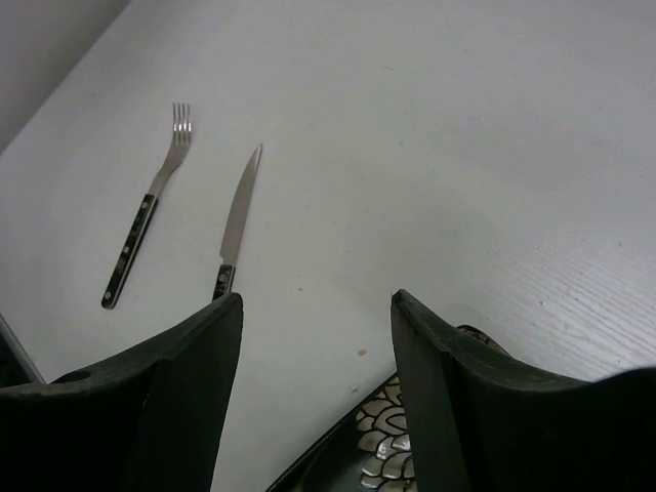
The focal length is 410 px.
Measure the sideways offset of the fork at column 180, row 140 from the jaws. 14.8 cm left
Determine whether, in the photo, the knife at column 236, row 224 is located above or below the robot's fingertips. above
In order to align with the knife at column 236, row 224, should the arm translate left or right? left
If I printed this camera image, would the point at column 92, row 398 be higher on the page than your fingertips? no
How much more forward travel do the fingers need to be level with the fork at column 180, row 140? 27.5 cm
